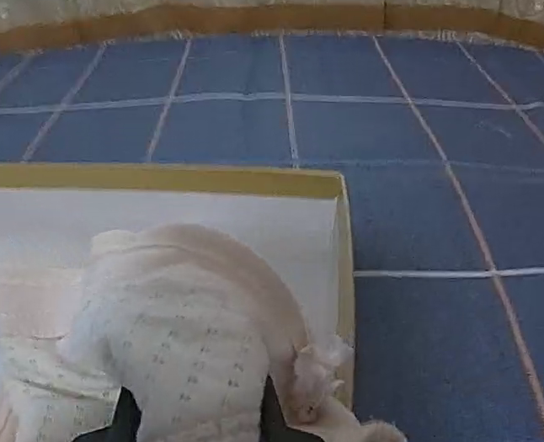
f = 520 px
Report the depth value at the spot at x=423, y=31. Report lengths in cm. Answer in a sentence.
The spot at x=423, y=31 sits 47.5 centimetres from the camera.
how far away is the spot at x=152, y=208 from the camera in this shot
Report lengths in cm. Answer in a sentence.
The spot at x=152, y=208 is at a depth of 24.2 centimetres.
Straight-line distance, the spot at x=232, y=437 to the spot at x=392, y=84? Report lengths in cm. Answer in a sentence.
The spot at x=232, y=437 and the spot at x=392, y=84 sit about 34.9 centimetres from each other.
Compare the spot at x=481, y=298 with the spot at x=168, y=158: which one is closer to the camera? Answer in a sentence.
Between the spot at x=481, y=298 and the spot at x=168, y=158, the one that comes first in depth is the spot at x=481, y=298.
